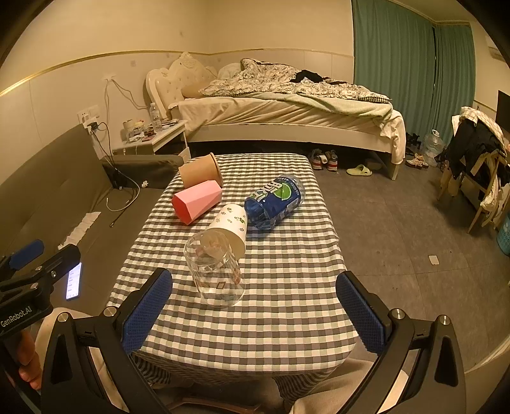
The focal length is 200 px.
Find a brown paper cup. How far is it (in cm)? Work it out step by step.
Location: (200, 170)
Edges: (181, 178), (219, 169)
Span in the image = sqrt((219 - 181)^2 + (178 - 169)^2) = 39 px
Actual span ≈ 8.7 cm
Depth = focal length * actual span / span in the image = 200 * 8.7 / 39 = 44.6 cm
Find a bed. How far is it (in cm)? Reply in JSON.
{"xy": [286, 117], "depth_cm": 131.6}
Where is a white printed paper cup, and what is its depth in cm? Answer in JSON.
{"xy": [230, 226], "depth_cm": 28.8}
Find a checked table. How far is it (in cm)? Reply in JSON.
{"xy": [271, 312], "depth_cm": 24.4}
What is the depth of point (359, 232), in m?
1.01
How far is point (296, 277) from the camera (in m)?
0.28
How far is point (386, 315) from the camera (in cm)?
6.1
